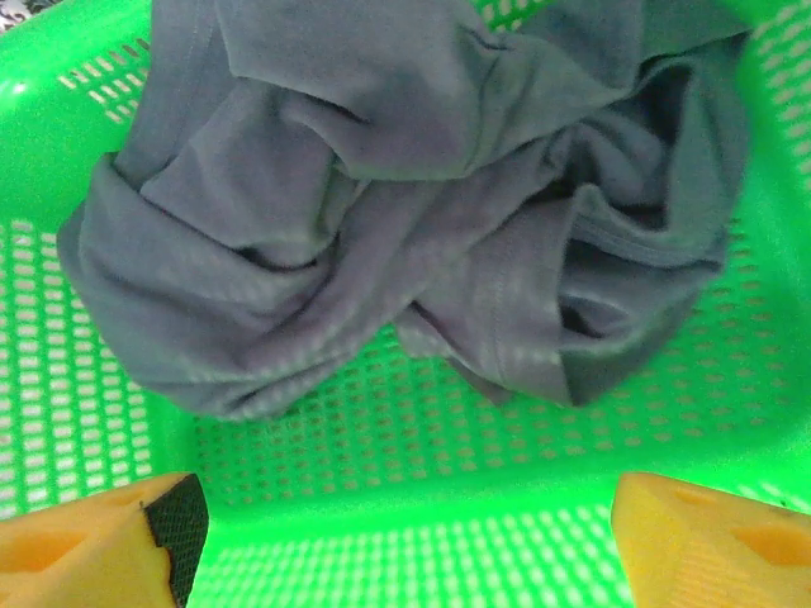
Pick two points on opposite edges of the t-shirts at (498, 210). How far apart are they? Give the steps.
True size ≈ 27.5 cm
Opposite edges: (76, 210), (733, 210)
Size in pixels = 733 - 76 = 657 px
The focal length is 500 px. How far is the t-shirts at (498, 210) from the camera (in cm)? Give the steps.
Depth = focal length · true size / size in pixels = 500 · 27.5 / 657 = 20.9 cm
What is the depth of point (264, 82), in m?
0.170
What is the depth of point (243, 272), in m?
0.198
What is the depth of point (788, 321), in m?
0.193
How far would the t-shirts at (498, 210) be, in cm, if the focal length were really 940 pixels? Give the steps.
Depth = focal length · true size / size in pixels = 940 · 27.5 / 657 = 39.3 cm
